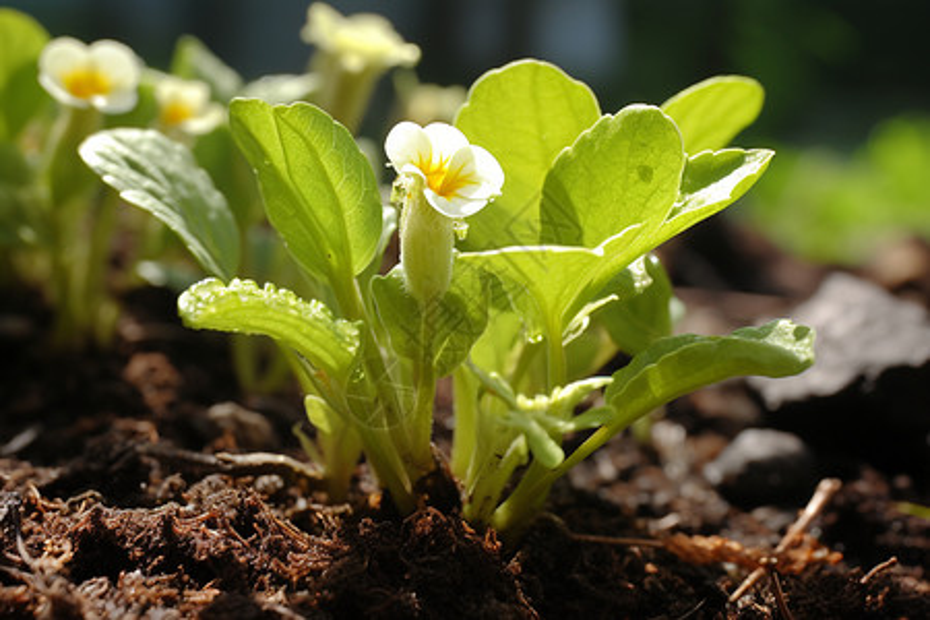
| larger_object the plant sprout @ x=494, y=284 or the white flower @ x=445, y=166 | the plant sprout |
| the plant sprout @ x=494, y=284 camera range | 331 millimetres |
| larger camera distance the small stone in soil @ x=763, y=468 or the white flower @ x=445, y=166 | the small stone in soil |
